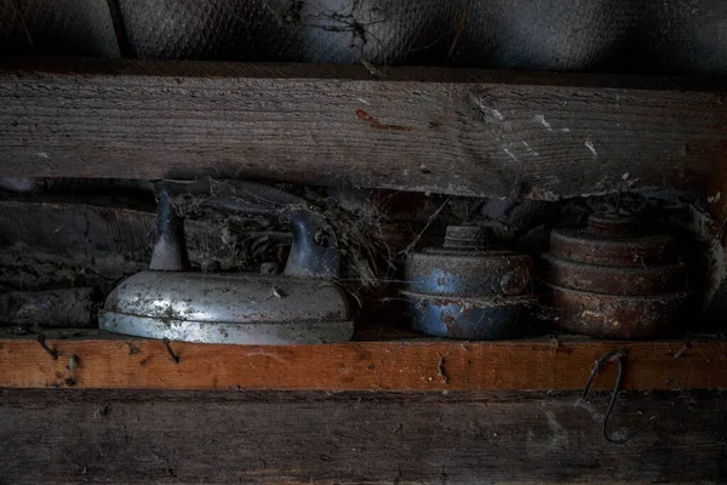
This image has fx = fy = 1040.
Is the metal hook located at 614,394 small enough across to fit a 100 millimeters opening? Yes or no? yes
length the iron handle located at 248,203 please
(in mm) My estimate is 144 millimeters.
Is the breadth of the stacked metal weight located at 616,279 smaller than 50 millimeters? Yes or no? no
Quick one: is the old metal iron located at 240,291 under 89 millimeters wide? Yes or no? no
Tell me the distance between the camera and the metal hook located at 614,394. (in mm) It's 837 millimeters away.
